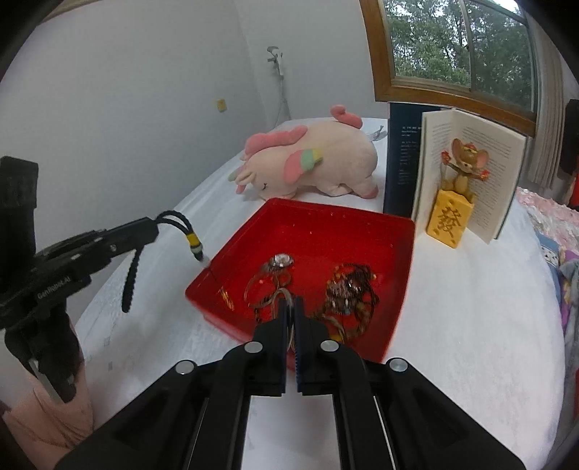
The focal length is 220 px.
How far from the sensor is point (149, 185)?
102.7 cm

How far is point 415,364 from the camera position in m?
0.200

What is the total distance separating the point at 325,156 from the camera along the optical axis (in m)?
0.383

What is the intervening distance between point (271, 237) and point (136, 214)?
1009 mm

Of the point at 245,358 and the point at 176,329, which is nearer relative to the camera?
the point at 245,358

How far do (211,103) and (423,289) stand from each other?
1.579 metres

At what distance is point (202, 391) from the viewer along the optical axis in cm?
6.4

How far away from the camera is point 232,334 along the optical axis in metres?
0.256

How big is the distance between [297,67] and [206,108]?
78.9 cm

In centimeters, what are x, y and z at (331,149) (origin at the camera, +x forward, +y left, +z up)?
(37.9, -7.8, 17.9)

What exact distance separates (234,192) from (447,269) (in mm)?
529

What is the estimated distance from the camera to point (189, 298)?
25.9 cm

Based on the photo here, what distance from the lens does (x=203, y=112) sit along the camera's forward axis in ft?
3.925

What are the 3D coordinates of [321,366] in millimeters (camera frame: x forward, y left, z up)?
(73, -12, -44)

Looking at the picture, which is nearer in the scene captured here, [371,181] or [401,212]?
[401,212]

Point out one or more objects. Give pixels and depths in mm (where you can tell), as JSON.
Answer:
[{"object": "yellow block", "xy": [451, 216], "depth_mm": 283}, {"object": "black cord necklace", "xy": [179, 218]}, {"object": "open book", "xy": [504, 170]}, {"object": "watch", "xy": [280, 260], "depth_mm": 347}, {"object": "red tray", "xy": [402, 252]}]

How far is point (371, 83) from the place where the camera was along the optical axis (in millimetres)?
1256

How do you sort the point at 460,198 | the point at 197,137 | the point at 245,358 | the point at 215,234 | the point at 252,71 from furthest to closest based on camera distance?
the point at 252,71, the point at 197,137, the point at 215,234, the point at 460,198, the point at 245,358
